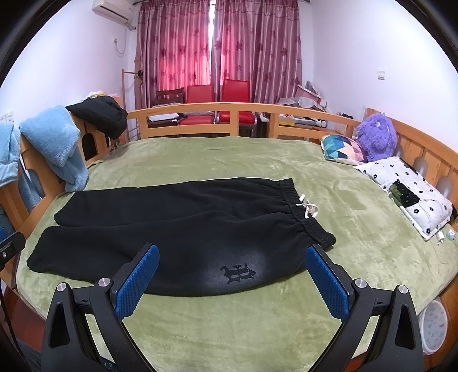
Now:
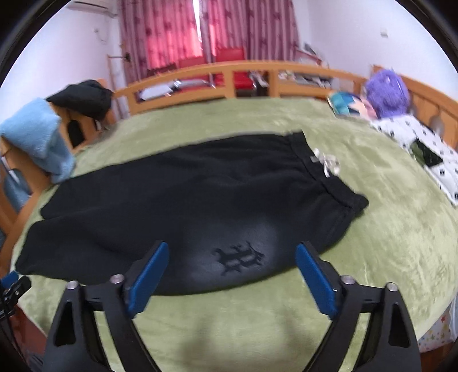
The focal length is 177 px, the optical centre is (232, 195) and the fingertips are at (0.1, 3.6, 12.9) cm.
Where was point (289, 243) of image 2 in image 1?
[273, 266]
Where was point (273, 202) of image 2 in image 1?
[263, 236]
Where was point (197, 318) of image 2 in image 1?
[209, 312]
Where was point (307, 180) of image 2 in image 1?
[290, 221]
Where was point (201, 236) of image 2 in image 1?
[212, 257]
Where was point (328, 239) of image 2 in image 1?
[299, 266]
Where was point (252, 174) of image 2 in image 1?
[248, 213]
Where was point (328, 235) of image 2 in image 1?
[299, 263]
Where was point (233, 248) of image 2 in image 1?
[235, 266]
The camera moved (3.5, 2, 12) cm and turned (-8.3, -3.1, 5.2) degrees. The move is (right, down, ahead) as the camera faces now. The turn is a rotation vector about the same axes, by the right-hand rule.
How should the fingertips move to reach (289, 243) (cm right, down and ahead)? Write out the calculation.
In image 1: (273, 266)
Lens distortion: too large to triangulate
Depth ≈ 24.5 cm
Right of the camera ≈ 8.5 cm
Down from the camera ≈ 7.1 cm
Offset = (right, down, depth) - fingertips = (8.5, 7.1, 24.5) - (0.1, 3.6, 12.9) = (8.4, 3.5, 11.6) cm
Between the fingers? no
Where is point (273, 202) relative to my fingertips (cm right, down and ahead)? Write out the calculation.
In image 1: (263, 236)
Lens distortion: small
Without the rotation = (263, 236) rotated by (8.3, 3.1, -5.2) degrees = (275, 207)
Shift in y = 207 - 202 = 5 px, too small to triangulate
Depth ≈ 30.0 cm
Right of the camera ≈ 7.1 cm
Down from the camera ≈ 1.2 cm
Offset = (right, down, depth) - fingertips = (7.1, 1.2, 30.0) - (0.1, 3.6, 12.9) = (7.0, -2.4, 17.1) cm
Between the fingers? no
